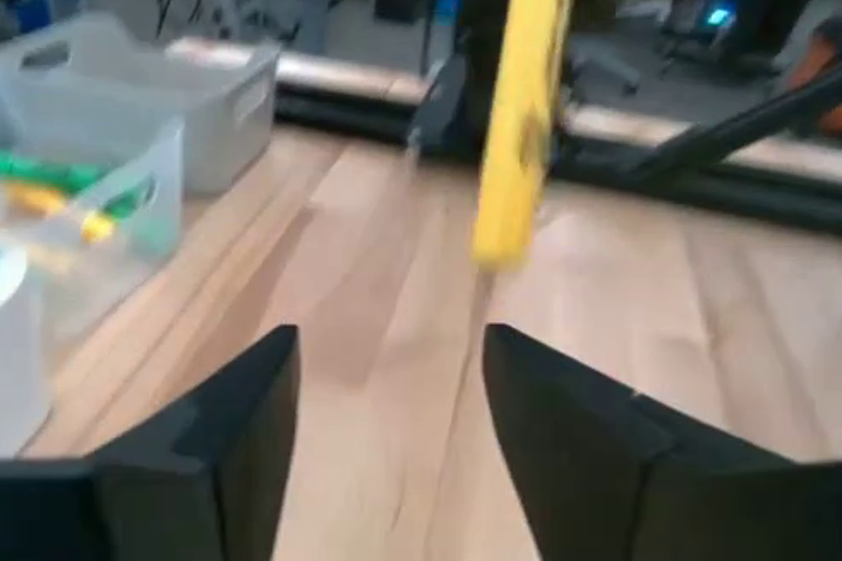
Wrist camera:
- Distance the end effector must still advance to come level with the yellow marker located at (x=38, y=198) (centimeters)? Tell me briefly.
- 27.5 centimeters in the pointing direction.
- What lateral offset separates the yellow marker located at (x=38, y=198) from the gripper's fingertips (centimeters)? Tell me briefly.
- About 22.4 centimeters to the left.
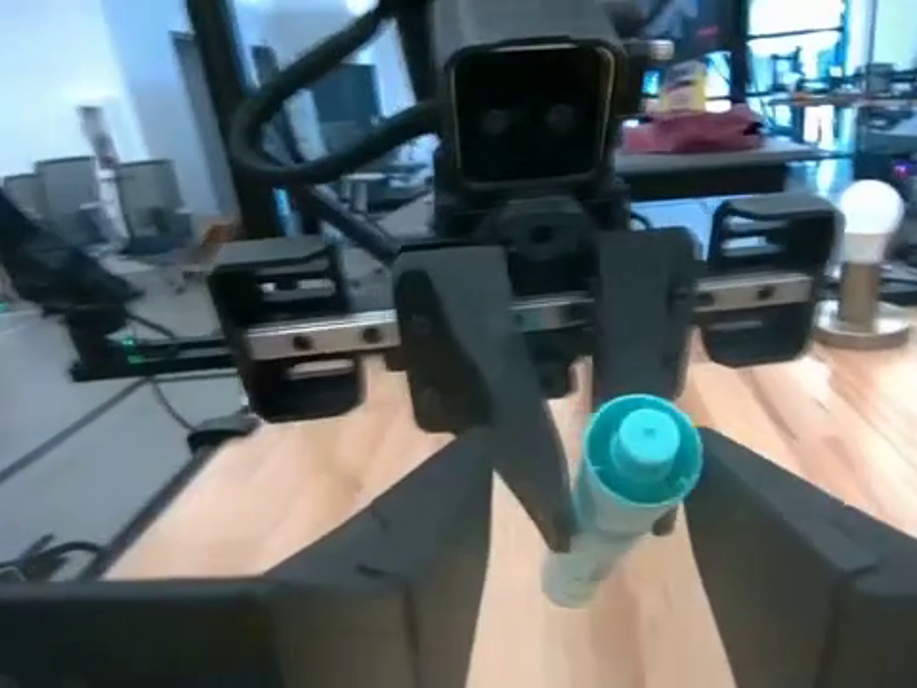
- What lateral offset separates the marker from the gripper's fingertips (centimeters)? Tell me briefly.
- About 0.5 centimeters to the right.
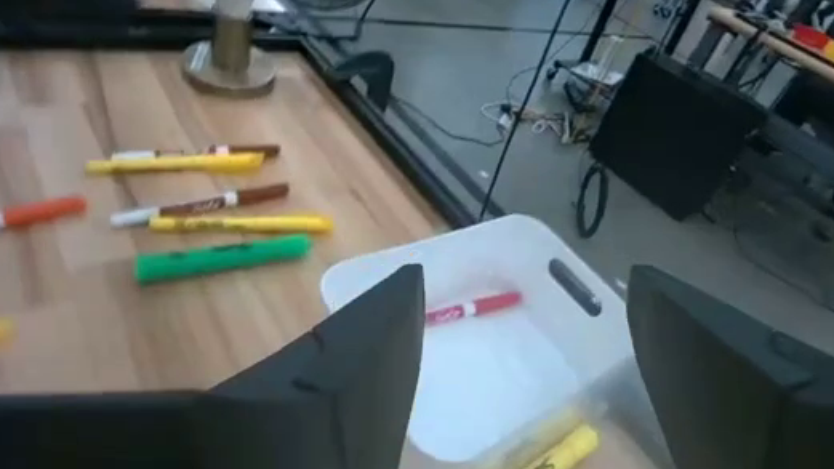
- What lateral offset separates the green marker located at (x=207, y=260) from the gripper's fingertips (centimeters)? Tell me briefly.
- About 21.0 centimeters to the left.
